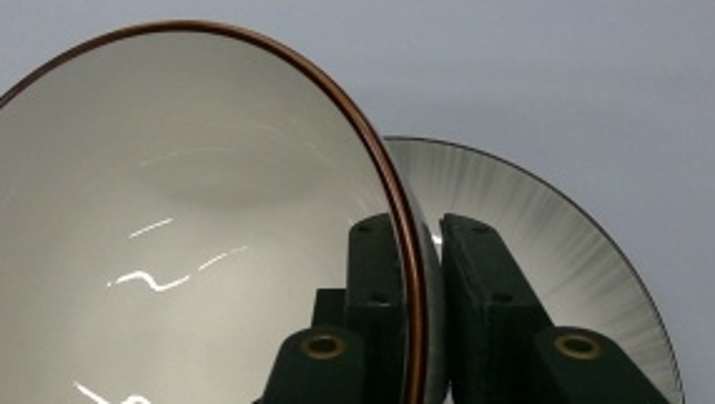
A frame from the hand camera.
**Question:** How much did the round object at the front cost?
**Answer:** The photo can't tell me what it cost.

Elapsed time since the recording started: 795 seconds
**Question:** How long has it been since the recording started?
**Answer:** It has been 795 seconds since the recording started.

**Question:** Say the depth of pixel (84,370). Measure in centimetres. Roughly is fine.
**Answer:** 17 centimetres

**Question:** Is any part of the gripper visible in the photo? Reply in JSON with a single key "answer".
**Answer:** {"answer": "yes"}

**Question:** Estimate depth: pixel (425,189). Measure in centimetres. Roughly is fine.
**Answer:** 21 centimetres

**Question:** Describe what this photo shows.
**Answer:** Two shiny, round, dish-like shapes appear against a plain bluish-grey background, and the one in front has a brown rim. Dark gripper parts with brass-coloured rings come up from the bottom edge. Bright reflections show on the pale surface of the front dish.

